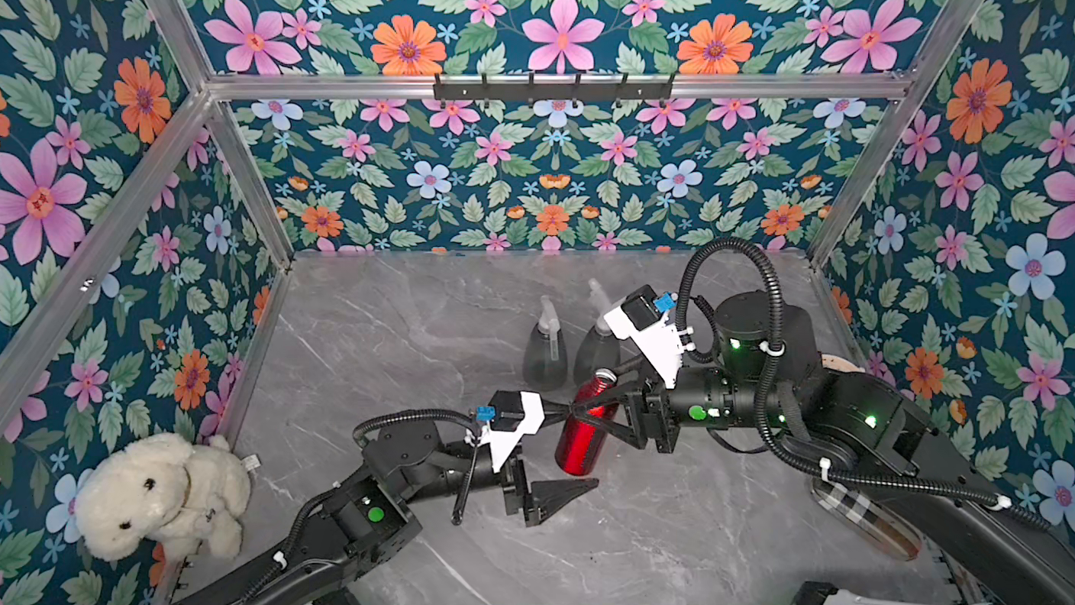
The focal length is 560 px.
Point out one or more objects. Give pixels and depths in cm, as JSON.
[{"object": "cream plush teddy bear", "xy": [156, 489], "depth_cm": 73.5}]
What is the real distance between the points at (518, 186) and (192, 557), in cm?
84.8
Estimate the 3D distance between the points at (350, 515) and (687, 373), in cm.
35.8
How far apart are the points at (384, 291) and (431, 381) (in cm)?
25.1
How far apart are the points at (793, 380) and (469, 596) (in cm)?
58.7
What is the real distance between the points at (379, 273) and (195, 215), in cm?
36.5
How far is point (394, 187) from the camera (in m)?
1.133
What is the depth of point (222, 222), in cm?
104.7
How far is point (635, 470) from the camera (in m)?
0.921
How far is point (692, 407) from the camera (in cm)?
51.3
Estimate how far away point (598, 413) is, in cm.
57.4
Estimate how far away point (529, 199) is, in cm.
115.8
